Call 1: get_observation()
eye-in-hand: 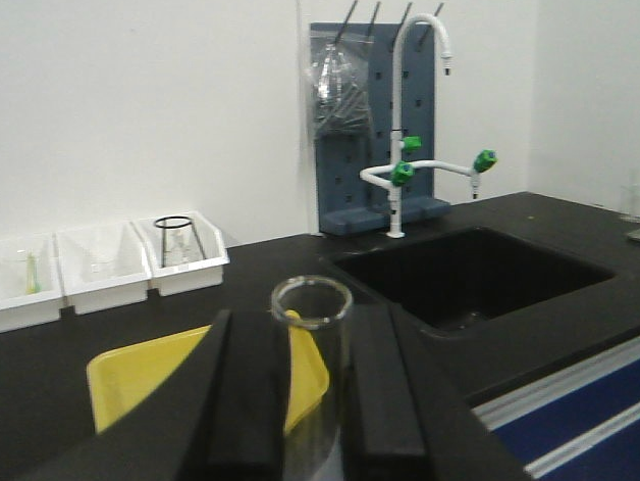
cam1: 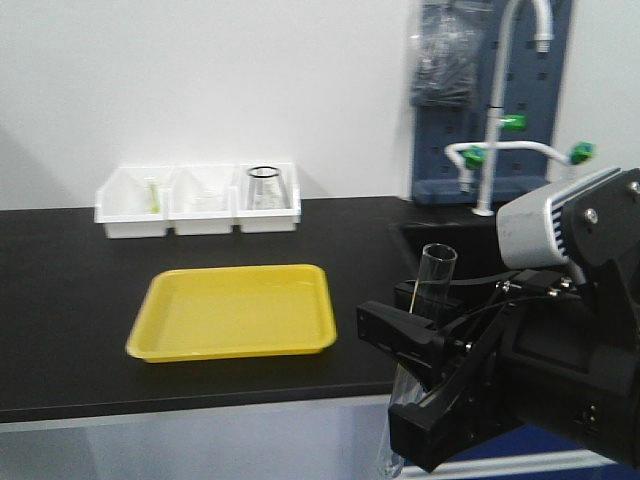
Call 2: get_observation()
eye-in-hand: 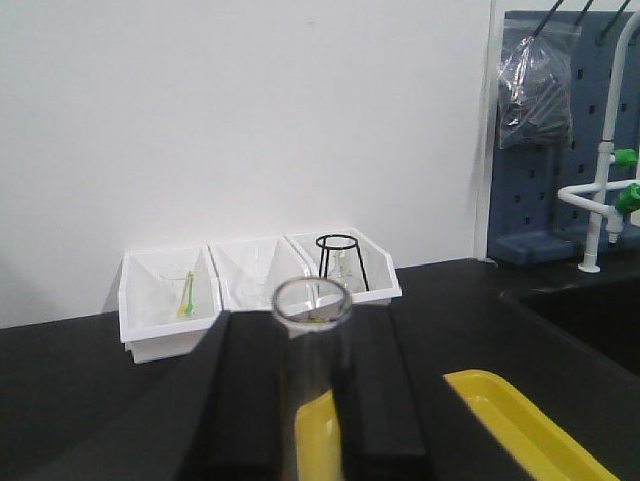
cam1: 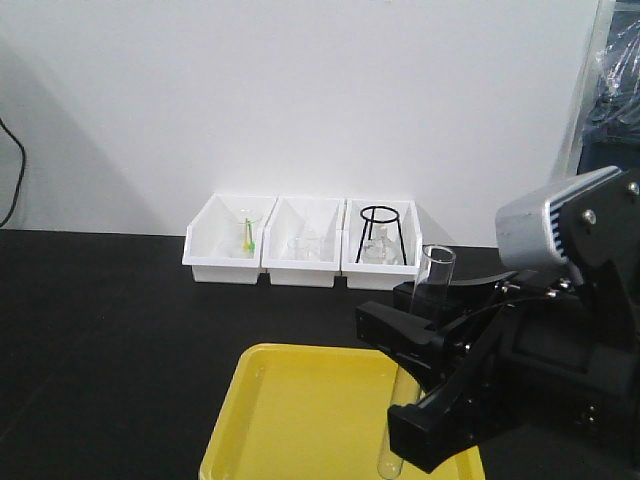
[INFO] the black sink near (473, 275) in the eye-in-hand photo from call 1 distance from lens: 144 cm
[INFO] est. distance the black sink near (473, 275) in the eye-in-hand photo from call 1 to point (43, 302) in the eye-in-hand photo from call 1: 107 cm
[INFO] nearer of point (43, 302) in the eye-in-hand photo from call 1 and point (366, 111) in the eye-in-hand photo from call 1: Point (43, 302) in the eye-in-hand photo from call 1
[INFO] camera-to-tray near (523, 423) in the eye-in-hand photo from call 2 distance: 64 cm
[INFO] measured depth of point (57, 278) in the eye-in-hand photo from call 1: 91 cm
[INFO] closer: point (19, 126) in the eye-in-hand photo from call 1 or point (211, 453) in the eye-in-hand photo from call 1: Point (211, 453) in the eye-in-hand photo from call 1
